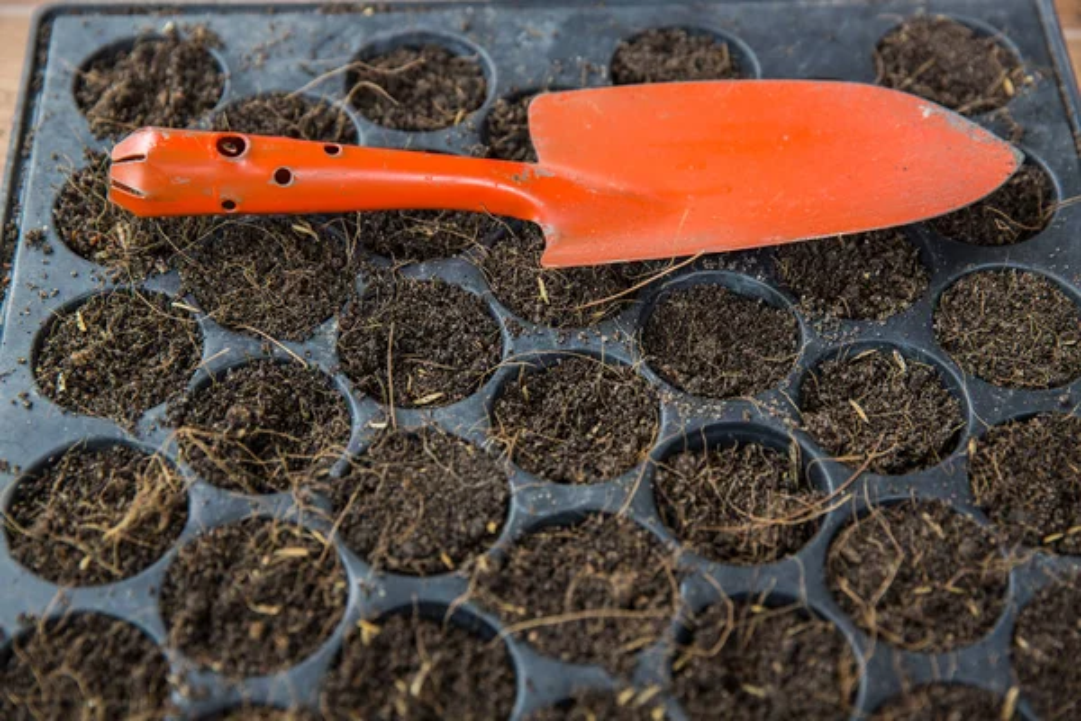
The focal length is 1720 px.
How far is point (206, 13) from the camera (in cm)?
53.5
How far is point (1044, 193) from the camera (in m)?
0.505
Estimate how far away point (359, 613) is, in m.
0.431
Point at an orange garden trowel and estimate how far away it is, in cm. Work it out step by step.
Location: (615, 168)
Endpoints: (110, 190), (1018, 161)
Size in the image = √((1018 - 110)² + (190 - 161)²) = 908 px
Physical size ≈ 25.5 cm
Distance = focal length × physical size / size in the image = 1720 × 25.5 / 908 = 48.3 cm
